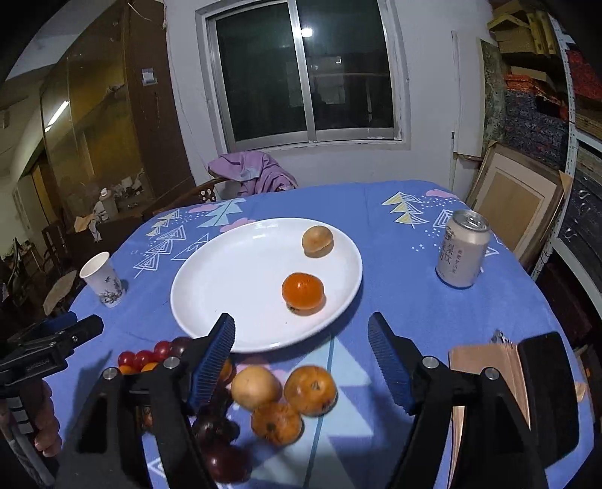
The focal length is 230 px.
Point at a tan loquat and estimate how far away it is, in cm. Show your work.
Position in the image: (317, 239)
Edges: (302, 245), (333, 237)
Size in pixels = √((333 − 302)² + (245 − 237)²) = 32 px
Actual size ≈ 4.6 cm
Depth = focal length × actual size / size in pixels = 230 × 4.6 / 32 = 33.1 cm
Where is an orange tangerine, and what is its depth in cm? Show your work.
Position in the image: (303, 292)
Edges: (282, 288), (323, 294)
Size in pixels = √((323 − 282)² + (294 − 288)²) = 41 px
Actual size ≈ 4.5 cm
Depth = focal length × actual size / size in pixels = 230 × 4.5 / 41 = 25.2 cm
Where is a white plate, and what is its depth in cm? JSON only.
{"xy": [225, 278], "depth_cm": 33.2}
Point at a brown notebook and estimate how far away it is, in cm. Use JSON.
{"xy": [473, 359], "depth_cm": 17.2}
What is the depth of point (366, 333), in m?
0.236
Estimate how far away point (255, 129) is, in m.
1.327
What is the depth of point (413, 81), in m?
0.898
